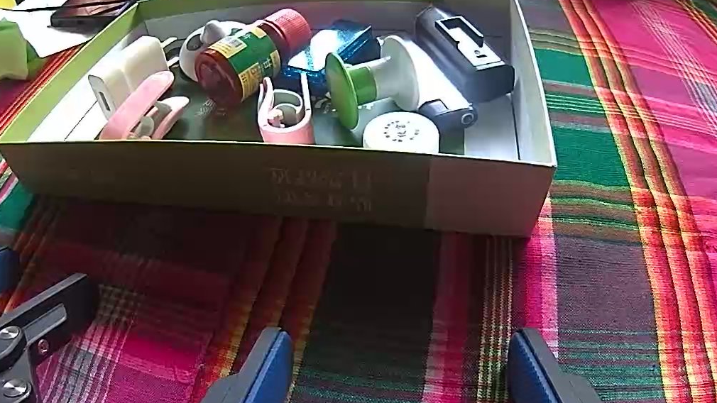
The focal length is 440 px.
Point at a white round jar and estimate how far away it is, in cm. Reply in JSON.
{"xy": [401, 133], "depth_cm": 15.1}
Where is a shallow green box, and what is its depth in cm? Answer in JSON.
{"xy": [229, 177], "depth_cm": 13.9}
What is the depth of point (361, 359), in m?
0.122
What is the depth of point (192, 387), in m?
0.115
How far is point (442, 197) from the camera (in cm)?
13.7
